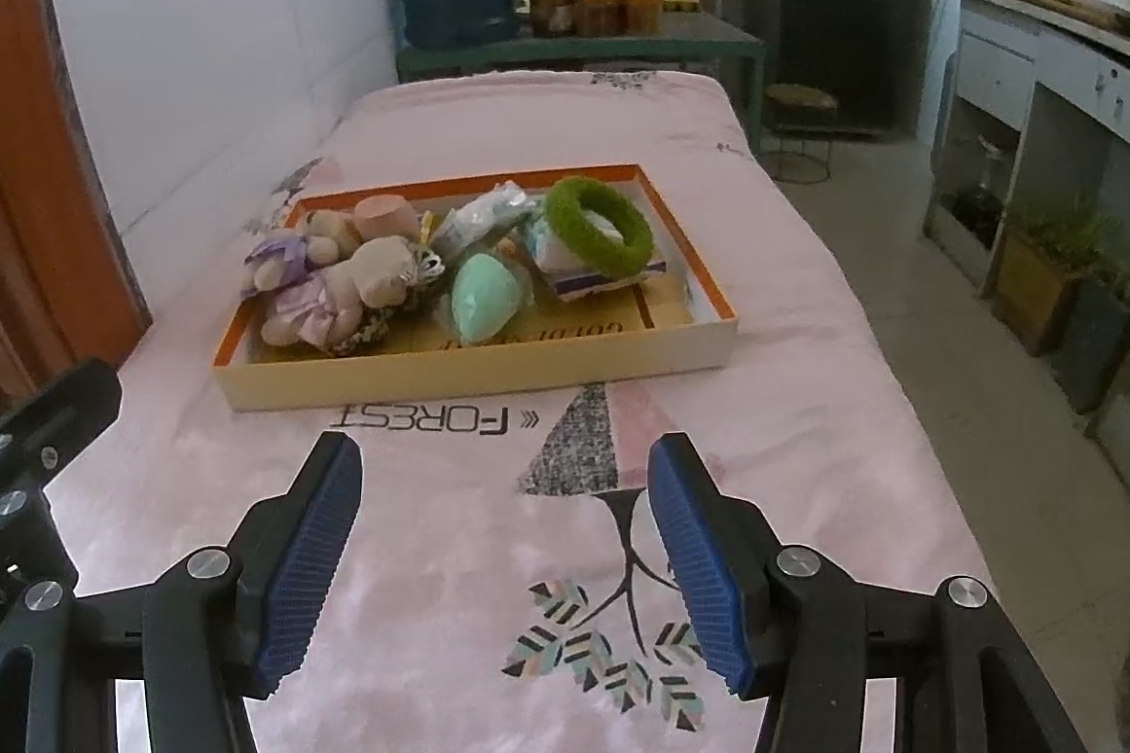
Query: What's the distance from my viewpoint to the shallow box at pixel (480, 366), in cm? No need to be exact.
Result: 32 cm
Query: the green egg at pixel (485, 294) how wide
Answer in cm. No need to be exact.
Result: 5 cm
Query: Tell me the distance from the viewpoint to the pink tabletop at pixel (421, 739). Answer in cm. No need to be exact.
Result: 17 cm
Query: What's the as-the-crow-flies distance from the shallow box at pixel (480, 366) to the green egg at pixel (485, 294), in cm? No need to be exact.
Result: 5 cm
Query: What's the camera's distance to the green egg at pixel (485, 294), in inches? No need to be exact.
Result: 14 in
